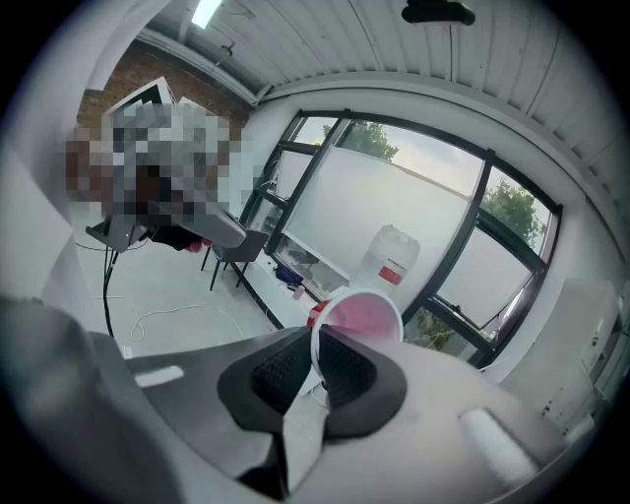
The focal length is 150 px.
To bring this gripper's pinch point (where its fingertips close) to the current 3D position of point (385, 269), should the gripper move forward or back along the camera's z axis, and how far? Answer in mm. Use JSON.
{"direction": "forward", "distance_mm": 570}

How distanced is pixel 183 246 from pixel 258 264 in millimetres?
1511

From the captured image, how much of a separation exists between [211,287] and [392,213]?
1.882 meters

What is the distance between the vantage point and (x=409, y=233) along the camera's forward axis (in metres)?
1.151

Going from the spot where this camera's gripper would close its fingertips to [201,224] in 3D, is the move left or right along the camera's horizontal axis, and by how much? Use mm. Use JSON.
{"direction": "left", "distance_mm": 103}

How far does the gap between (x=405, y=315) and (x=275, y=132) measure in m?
2.803

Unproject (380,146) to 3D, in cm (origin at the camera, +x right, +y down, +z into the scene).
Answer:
(70.4, -113.7, 130.4)

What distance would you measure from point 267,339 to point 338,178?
1717 mm

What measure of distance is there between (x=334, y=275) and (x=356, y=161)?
1251 millimetres

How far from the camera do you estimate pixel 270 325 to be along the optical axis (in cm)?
138.2

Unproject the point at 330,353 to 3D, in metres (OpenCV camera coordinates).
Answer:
(0.011, 0.067, 0.088)

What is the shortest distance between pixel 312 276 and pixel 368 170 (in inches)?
50.91

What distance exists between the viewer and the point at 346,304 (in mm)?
120

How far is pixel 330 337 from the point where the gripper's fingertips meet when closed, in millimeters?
26

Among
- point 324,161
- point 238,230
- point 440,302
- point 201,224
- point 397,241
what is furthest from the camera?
point 324,161

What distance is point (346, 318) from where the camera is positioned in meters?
0.128

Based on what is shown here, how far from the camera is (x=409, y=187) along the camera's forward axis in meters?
1.150

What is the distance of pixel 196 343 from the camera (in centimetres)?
79.5

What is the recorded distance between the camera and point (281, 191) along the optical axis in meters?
2.008

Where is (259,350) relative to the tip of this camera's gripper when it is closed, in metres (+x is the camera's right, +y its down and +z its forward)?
(-0.021, -0.002, -0.041)

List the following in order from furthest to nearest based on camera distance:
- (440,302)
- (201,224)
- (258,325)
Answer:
1. (258,325)
2. (440,302)
3. (201,224)

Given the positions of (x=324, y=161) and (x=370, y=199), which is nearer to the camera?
(x=370, y=199)

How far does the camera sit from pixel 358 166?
1412 millimetres

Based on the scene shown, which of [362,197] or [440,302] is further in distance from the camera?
[362,197]

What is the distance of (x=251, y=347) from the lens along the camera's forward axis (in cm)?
6.7

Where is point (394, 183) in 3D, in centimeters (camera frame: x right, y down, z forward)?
(75.1, -65.2, 122.4)
